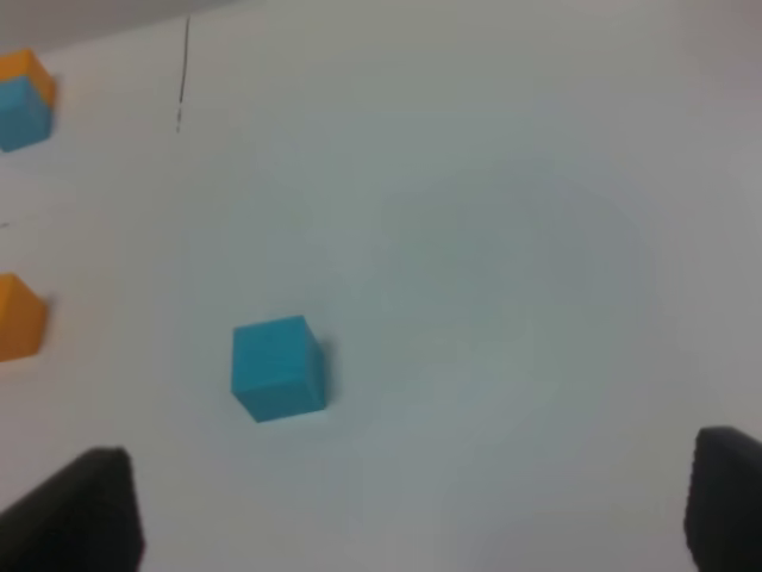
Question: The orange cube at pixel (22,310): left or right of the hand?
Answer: That's left.

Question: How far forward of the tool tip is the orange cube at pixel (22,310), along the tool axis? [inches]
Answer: 13 inches.

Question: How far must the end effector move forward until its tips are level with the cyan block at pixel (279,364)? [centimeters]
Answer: Roughly 25 centimeters.

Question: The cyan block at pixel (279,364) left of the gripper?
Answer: yes

